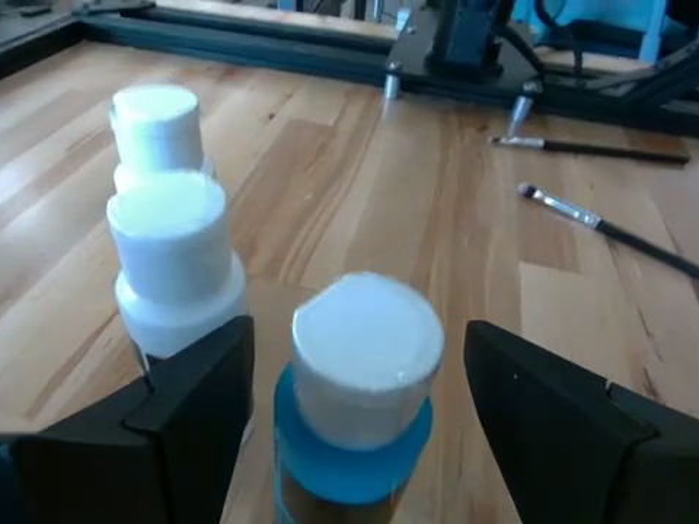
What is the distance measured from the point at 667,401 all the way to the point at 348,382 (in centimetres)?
18.3

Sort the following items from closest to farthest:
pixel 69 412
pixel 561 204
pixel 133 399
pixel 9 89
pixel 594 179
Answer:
pixel 133 399
pixel 69 412
pixel 561 204
pixel 594 179
pixel 9 89

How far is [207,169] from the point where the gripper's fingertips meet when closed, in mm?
90

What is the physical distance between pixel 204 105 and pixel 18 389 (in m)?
0.259

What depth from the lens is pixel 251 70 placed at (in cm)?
42.5

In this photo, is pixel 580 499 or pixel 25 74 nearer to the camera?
pixel 580 499

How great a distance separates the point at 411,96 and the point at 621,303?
0.818ft

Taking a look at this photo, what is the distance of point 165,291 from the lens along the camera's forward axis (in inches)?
4.20

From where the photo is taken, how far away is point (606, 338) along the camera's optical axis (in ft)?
0.727

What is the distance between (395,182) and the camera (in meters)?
0.305

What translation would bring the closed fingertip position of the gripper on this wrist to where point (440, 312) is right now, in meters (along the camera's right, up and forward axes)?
(0.039, -0.004, 0.114)

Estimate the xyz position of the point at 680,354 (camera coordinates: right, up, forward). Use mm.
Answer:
(148, -41, 218)

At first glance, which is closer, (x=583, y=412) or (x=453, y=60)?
(x=583, y=412)

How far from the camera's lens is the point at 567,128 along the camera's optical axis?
386mm

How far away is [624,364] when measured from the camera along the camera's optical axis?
21.1 centimetres

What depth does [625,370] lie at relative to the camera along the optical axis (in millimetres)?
209

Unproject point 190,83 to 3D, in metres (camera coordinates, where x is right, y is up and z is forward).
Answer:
(-0.137, 0.152, 0.394)

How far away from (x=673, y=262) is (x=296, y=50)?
1.099ft

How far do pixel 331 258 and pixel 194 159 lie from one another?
10.8 cm

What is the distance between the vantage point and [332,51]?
43.1 centimetres

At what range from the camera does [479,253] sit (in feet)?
0.847

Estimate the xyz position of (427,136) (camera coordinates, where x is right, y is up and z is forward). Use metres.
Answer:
(0.057, 0.094, 0.357)

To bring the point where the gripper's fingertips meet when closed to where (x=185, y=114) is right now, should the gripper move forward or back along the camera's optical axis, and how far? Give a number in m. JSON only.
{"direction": "forward", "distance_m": 0.030}

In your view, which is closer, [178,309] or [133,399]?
[133,399]

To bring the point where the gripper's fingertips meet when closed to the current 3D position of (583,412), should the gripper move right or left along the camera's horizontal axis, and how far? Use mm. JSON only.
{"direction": "right", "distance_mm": 30}

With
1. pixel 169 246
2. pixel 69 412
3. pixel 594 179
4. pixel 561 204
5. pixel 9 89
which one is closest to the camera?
pixel 169 246

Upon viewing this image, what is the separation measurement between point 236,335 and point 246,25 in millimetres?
456
